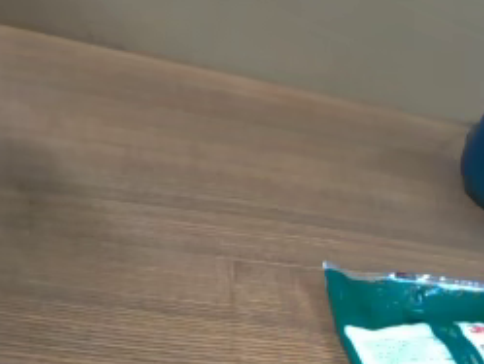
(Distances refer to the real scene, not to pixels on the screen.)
pixel (472, 318) to pixel (387, 298) dist: 54 millimeters.
nearer the camera, pixel (115, 362) or pixel (387, 298): Pixel (115, 362).
sensor-to-pixel (230, 133) distance: 528 millimeters.
est. distance pixel (319, 339) to pixel (374, 316): 36 millimeters.
pixel (261, 351) depth value: 336 millimeters.
spatial distance pixel (261, 351) to pixel (115, 362): 76 millimeters.
camera-to-pixel (472, 318) distance: 383 millimeters.
pixel (319, 339) camera distance: 354 millimeters.
